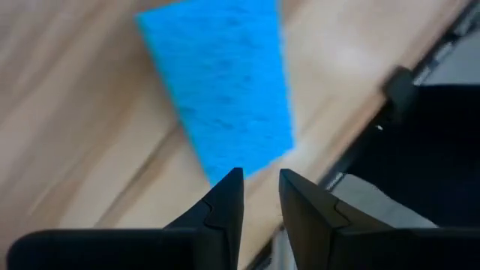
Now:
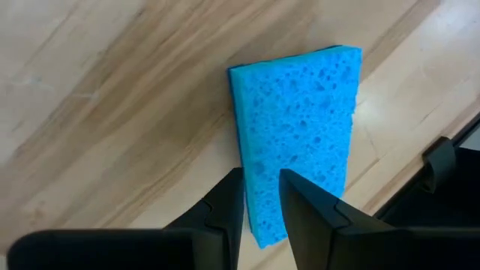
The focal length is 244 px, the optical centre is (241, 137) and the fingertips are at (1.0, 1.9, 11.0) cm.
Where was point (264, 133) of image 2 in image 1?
[188, 77]
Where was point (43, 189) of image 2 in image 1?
out of view
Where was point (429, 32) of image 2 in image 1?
out of view
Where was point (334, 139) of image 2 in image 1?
[269, 78]
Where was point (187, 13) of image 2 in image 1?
out of view
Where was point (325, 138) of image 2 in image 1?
[259, 77]
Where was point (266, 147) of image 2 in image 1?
[193, 90]
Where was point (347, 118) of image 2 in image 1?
[279, 54]
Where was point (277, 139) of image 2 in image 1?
[204, 82]
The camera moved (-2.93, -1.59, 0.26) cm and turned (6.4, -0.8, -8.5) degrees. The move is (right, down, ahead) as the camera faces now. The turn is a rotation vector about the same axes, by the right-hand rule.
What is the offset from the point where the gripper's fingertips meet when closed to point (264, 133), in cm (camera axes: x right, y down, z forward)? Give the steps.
Match in image 1: (188, 77)
Lens distortion: small
Without the rotation = (188, 77) rotated by (-6.4, 0.8, 8.5) degrees = (200, 99)
Disparity in x = 200 - 264 = -64 px
Pixels from centre = 200 - 241 = -41 px
Depth = (focal length × move right - pixels from centre × move ahead) / disparity = (244 × (-2.93) - (-41) × 0.26) / (-64) = (-714.92 - (-10.66)) / (-64) = -704.26 / (-64) = 11.0 cm
Right of the camera = (x - centre x) × depth / focal length = (264 - 241) × 11.0 / 244 = 1.0 cm
Down from the camera = (y - centre y) × depth / focal length = (133 - 137) × 11.0 / 244 = -0.2 cm
Offset = (right, down, depth) - fingertips = (1.0, -0.2, 11.0) - (1.0, 1.9, 11.0) = (0.0, -2.1, 0.0) cm
If I closed now, would that point be between the fingertips? no
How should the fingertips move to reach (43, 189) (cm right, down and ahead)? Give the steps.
Match in image 1: out of view, so can't triangulate
Depth by eye ≈ 9.5 cm
Right of the camera = (x - centre x) × depth / focal length = (43 - 241) × 9.5 / 244 = -7.7 cm
Down from the camera = (y - centre y) × depth / focal length = (189 - 137) × 9.5 / 244 = 2.0 cm
Offset = (right, down, depth) - fingertips = (-7.7, 2.0, 9.5) - (1.0, 1.9, 11.0) = (-8.7, 0.1, -1.5) cm
If I closed now, would that point be between the fingertips? no
